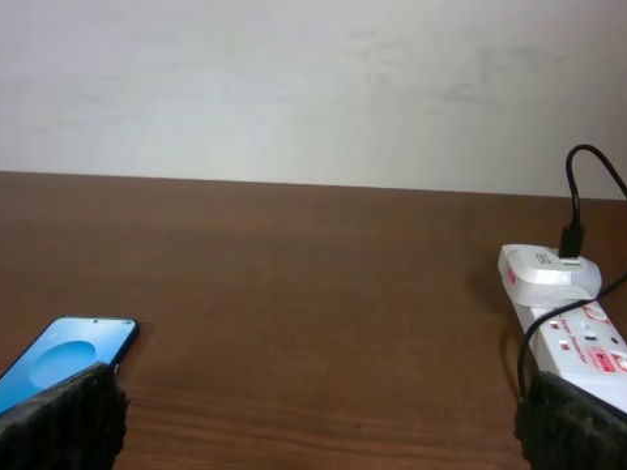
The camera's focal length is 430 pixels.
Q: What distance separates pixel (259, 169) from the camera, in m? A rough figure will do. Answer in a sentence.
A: The distance between the lens and pixel (259, 169) is 0.63 m.
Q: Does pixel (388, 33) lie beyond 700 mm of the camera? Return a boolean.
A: False
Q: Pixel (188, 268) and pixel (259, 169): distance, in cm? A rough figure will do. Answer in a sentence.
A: The real-world distance between pixel (188, 268) and pixel (259, 169) is approximately 24 cm.
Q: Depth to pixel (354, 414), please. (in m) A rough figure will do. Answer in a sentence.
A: Pixel (354, 414) sits 0.29 m from the camera.
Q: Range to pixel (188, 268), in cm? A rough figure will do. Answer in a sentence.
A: In camera coordinates, pixel (188, 268) has a depth of 44 cm.
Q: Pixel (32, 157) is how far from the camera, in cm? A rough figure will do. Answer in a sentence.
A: Measured from the camera, pixel (32, 157) is 67 cm away.
